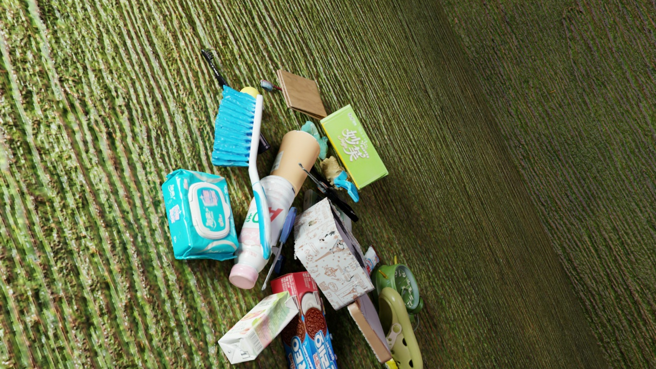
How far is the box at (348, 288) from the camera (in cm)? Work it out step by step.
Edge pixels: (295, 224), (391, 357)
True span across the line of sight ≈ 29.0 cm
Span in pixels = √((391 - 295)² + (357 - 224)²) = 164 px
Focal length ≈ 470 px
Distance from the camera = focal length · true span / span in pixels = 470 · 29.0 / 164 = 83.1 cm
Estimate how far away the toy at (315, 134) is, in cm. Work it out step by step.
Edge pixels: (304, 123), (326, 157)
True span across the line of sight ≈ 8.7 cm
Span in pixels = √((326 - 304)² + (157 - 123)²) = 40 px
Distance from the camera = focal length · true span / span in pixels = 470 · 8.7 / 40 = 102.2 cm
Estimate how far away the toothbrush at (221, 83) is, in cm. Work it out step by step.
Edge pixels: (206, 48), (265, 151)
True span across the line of sight ≈ 21.6 cm
Span in pixels = √((265 - 206)² + (151 - 48)²) = 119 px
Distance from the camera = focal length · true span / span in pixels = 470 · 21.6 / 119 = 85.3 cm
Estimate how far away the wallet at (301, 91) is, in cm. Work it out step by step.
Edge pixels: (277, 70), (326, 115)
True span across the line of sight ≈ 14.6 cm
Span in pixels = √((326 - 277)² + (115 - 70)²) = 67 px
Distance from the camera = focal length · true span / span in pixels = 470 · 14.6 / 67 = 102.4 cm
